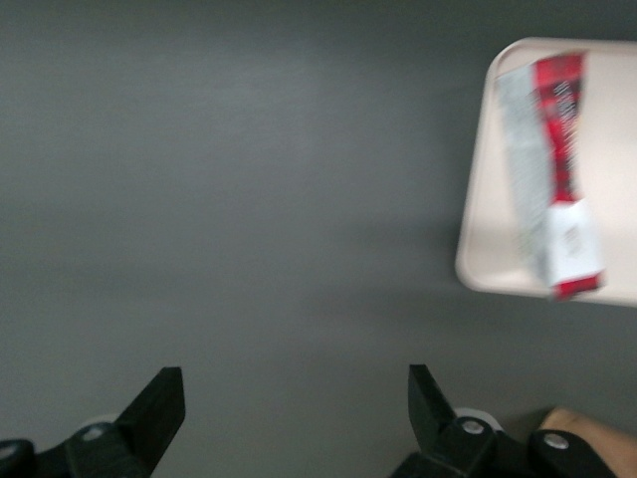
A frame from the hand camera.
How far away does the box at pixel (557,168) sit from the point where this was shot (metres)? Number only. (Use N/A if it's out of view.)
0.335
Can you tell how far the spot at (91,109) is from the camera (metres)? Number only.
0.446
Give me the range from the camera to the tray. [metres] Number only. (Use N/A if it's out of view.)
0.439
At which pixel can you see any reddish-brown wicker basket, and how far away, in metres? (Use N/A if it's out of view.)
N/A
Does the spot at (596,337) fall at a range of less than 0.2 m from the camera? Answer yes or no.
no
